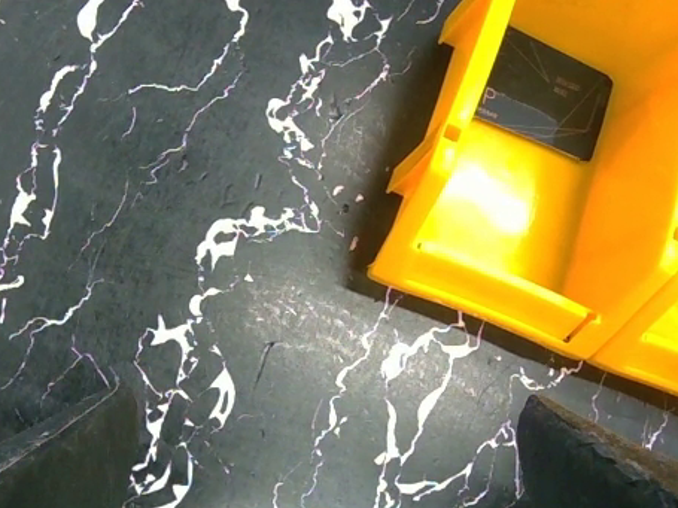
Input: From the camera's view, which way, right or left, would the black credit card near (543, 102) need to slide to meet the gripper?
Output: left
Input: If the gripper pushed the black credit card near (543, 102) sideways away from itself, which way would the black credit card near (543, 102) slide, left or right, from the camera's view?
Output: right
